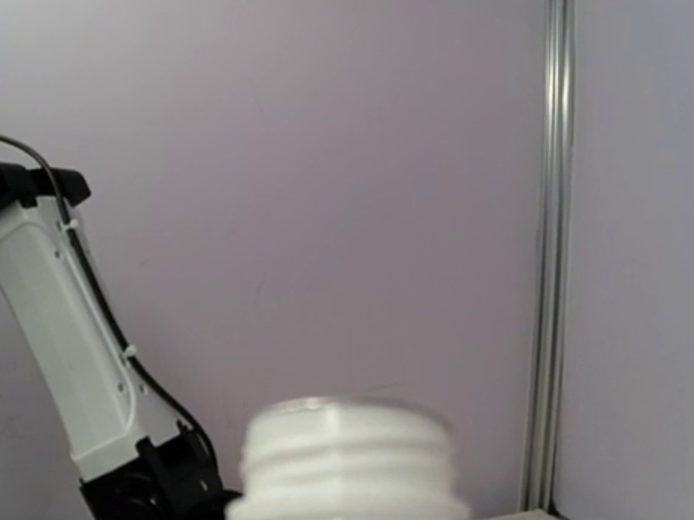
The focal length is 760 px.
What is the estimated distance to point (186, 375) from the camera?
2.776 ft

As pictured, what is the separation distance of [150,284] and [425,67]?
431 millimetres

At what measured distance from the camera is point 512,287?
3.358ft

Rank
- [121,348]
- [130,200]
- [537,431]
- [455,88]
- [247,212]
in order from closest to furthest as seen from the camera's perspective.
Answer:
[121,348]
[130,200]
[247,212]
[455,88]
[537,431]

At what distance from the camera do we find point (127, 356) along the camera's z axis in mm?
464

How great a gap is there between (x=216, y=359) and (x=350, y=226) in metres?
0.224

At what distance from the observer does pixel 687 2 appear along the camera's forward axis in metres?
0.811

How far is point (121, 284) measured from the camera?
810mm

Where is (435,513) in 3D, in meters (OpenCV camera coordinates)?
(0.010, 0.028, 0.083)

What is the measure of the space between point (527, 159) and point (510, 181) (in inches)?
1.64

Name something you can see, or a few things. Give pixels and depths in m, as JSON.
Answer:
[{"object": "open white bottle", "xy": [350, 490], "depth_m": 0.081}]

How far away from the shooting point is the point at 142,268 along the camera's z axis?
0.818 m

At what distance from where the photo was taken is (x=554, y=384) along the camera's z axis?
103.8 centimetres

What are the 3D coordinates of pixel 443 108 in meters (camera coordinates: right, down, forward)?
(0.123, -0.193, 0.955)

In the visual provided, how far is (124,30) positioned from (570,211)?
62.0 cm

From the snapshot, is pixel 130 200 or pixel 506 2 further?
pixel 506 2

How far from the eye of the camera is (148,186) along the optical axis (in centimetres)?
81.4

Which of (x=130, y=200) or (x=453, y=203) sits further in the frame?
(x=453, y=203)
